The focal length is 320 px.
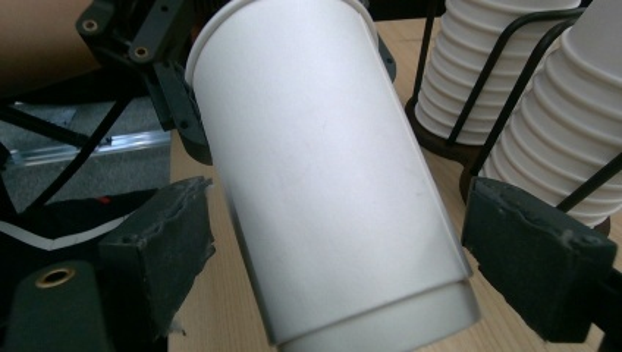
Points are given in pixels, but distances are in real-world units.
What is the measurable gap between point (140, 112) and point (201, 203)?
1.456m

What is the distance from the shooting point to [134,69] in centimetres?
12.4

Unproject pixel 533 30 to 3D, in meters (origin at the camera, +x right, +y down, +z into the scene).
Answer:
(0.151, -0.098, 0.213)

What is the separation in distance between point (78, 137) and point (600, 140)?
1.351 meters

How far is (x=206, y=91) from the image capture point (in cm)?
11.2

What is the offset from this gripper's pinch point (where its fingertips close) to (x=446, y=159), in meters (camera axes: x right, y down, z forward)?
(0.118, -0.022, 0.183)

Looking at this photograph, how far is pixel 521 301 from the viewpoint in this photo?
0.074 metres

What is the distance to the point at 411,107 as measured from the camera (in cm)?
32.9

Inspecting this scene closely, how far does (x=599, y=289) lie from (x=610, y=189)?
0.174 metres

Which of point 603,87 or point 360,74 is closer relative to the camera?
point 360,74

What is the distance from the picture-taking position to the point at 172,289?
7.1cm

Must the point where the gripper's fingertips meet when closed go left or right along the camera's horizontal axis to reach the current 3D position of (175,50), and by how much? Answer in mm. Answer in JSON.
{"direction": "left", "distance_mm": 65}

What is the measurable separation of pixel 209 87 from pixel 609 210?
9.84 inches

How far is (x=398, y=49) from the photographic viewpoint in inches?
17.74

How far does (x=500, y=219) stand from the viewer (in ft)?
0.256

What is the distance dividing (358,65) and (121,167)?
1.230 metres

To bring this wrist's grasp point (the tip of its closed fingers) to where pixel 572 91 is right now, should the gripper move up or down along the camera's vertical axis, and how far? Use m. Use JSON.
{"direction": "up", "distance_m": 0.052}

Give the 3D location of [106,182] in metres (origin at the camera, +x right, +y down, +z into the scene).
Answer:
(-0.689, 0.023, 1.072)

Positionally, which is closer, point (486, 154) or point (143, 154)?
point (486, 154)

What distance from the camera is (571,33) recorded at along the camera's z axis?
178 mm

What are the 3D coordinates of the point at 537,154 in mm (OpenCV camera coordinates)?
(143, -13, 200)

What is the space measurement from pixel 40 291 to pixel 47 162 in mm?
1327

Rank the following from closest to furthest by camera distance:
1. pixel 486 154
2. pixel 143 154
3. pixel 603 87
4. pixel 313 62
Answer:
pixel 313 62 → pixel 603 87 → pixel 486 154 → pixel 143 154

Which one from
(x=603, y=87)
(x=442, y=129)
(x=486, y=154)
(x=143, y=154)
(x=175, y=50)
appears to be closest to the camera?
(x=175, y=50)

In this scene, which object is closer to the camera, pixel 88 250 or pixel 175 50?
pixel 175 50

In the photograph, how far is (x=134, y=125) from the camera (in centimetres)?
127.2

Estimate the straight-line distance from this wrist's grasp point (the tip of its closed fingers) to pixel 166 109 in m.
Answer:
0.070
